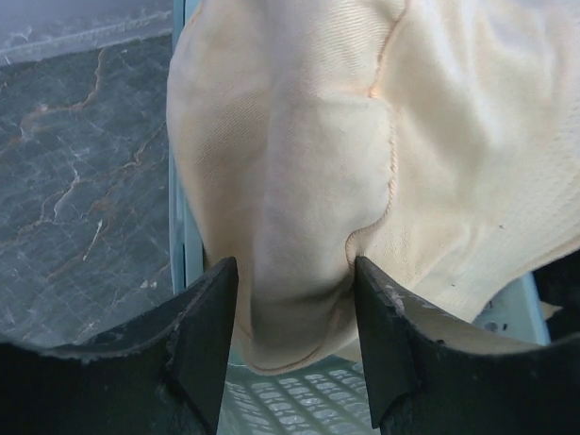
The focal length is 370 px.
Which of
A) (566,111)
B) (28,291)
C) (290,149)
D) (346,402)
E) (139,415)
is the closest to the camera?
(139,415)

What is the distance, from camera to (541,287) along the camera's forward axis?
1.135ft

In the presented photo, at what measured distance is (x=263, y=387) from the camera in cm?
27.7

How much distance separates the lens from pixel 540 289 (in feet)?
1.137

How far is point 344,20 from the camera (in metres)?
0.108

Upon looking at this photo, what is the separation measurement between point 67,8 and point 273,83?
10.46 inches

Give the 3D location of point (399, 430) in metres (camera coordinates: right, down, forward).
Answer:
(0.024, 0.047, 0.080)

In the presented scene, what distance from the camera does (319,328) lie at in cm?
14.4

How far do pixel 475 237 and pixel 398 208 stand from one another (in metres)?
0.056

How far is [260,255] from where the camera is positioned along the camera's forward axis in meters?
0.131

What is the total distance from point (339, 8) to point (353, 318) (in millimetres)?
108

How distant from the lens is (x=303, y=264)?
12.5 cm

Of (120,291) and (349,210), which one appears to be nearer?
(349,210)

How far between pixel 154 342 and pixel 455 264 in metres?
0.145

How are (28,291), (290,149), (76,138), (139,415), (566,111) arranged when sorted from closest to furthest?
(139,415)
(290,149)
(566,111)
(28,291)
(76,138)

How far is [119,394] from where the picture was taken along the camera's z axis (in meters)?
0.053

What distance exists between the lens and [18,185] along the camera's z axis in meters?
0.284

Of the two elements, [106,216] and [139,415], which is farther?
[106,216]

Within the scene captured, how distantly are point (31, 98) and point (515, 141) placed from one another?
13.53 inches

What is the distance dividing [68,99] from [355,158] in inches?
11.50

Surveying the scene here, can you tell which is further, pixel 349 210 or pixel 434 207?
pixel 434 207

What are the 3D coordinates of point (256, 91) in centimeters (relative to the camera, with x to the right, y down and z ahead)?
(-1.1, -4.4, 12.9)

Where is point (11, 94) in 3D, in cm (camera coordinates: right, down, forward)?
(-22.1, -9.8, 29.6)
